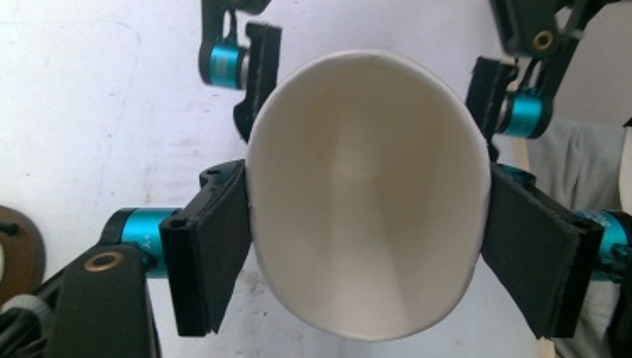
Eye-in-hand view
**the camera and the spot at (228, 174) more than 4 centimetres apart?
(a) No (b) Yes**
b

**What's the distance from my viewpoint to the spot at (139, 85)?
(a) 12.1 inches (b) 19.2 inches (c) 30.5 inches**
a

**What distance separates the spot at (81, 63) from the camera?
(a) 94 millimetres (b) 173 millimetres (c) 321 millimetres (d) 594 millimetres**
c

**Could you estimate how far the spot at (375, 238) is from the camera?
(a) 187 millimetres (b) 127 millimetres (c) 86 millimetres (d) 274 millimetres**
b

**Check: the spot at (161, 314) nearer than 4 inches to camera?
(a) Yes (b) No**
b

